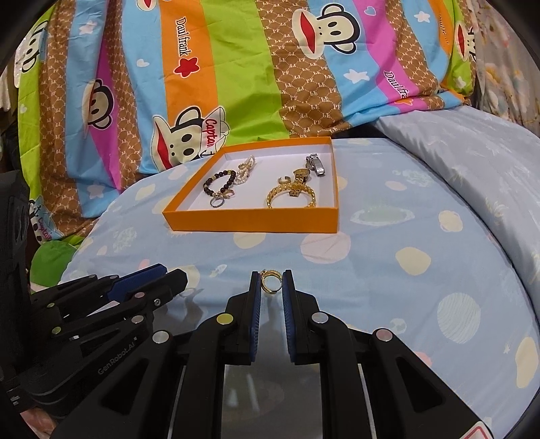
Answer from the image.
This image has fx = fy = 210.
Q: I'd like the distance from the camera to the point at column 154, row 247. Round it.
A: 24 cm
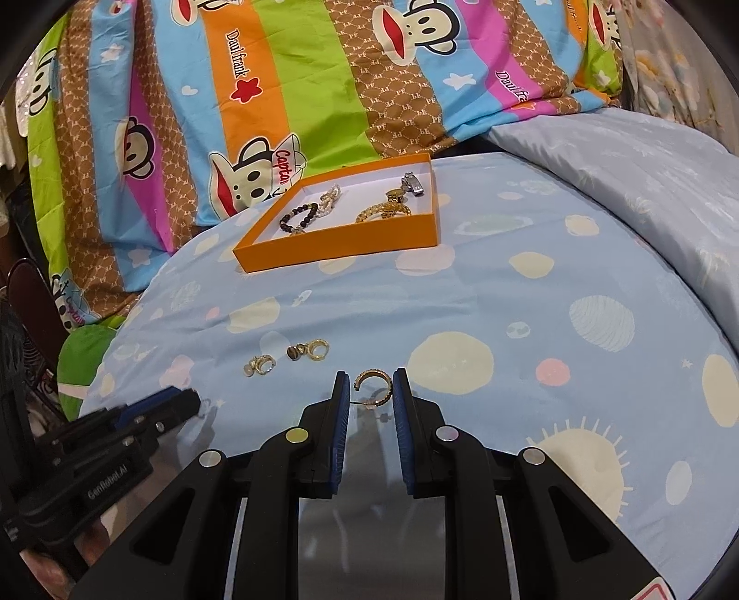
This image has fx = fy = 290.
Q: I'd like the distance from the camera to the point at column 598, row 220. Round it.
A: 20 cm
